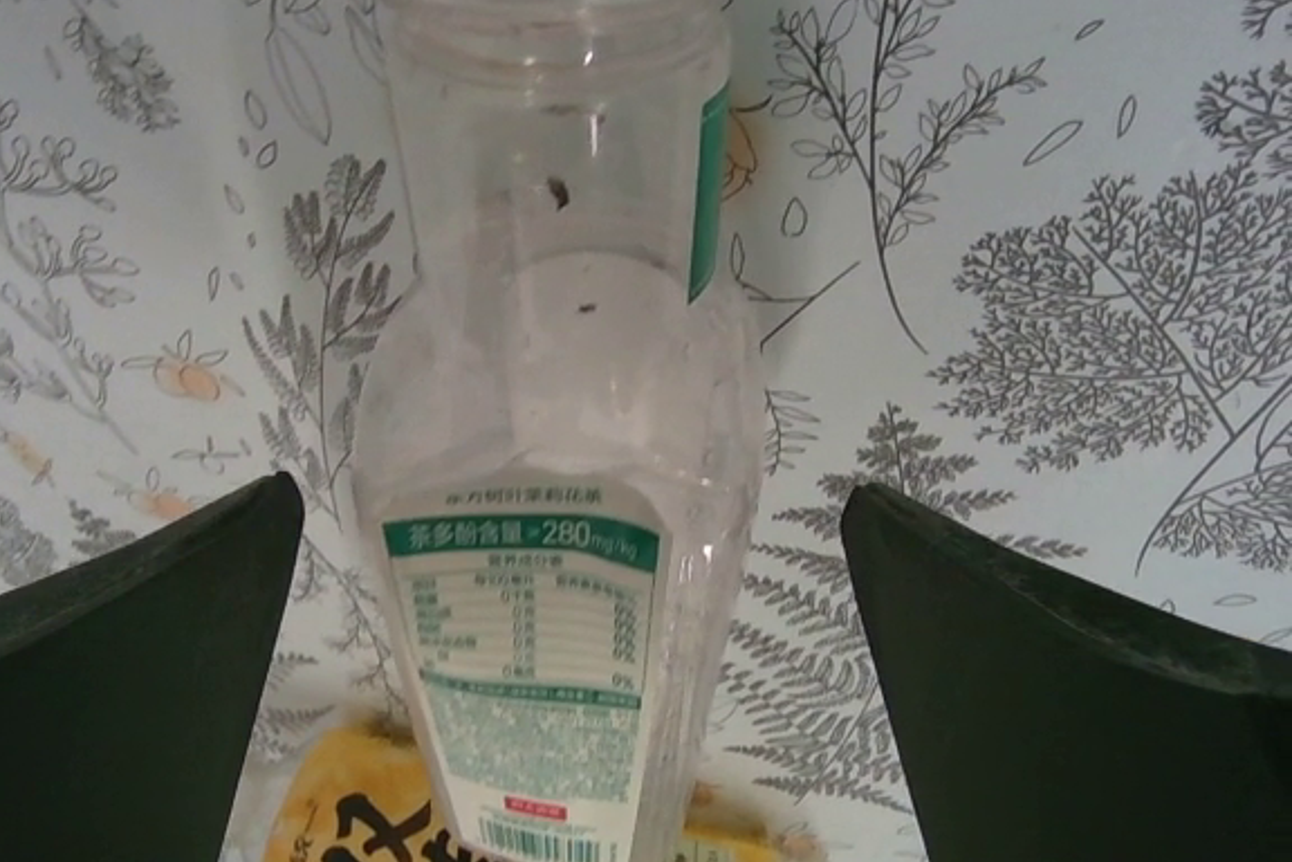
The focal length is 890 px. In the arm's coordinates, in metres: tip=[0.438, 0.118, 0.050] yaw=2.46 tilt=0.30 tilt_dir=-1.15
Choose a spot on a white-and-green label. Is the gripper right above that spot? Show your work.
White-and-green label: at (519, 701)
Spot straight below the gripper: (568, 496)
Error right in the picture ≈ -0.001 m
Error up in the picture ≈ -0.024 m
Picture right, in the arm's axes = (cos(yaw), sin(yaw)) = (cos(2.46), sin(2.46)) = (-0.777, 0.630)
Picture up, in the arm's axes = (-sin(yaw), cos(yaw)) = (-0.630, -0.777)
Move = error right × picture right + error up × picture up = -0.001 × (-0.777, 0.630) + (-0.024) × (-0.630, -0.777) = (0.016, 0.018) m
New position = tip + move = (0.438, 0.118) + (0.016, 0.018) = (0.454, 0.136) m
Distance to move = √(0.016² + 0.018²) = 0.024 m
Lined up (within 0.02 m)? 0.024 ≥ 0.02, so no
